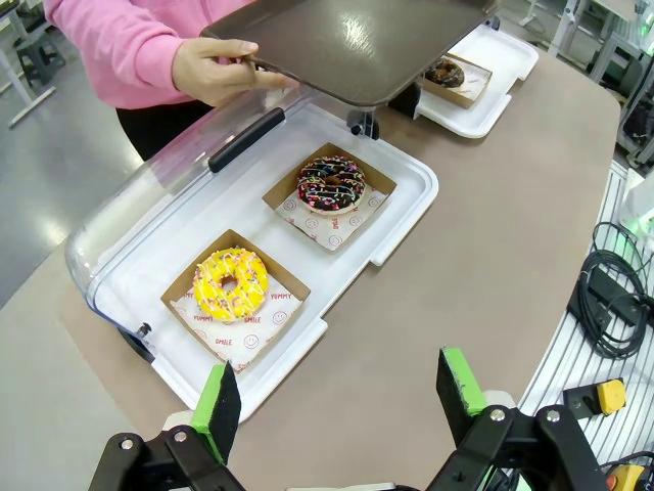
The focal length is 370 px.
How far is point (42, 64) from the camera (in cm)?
218.9
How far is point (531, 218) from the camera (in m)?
0.52
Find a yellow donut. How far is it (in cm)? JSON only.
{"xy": [239, 265], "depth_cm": 44.4}
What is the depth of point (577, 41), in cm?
245.4
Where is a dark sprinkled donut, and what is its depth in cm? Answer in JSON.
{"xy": [446, 74], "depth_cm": 64.2}
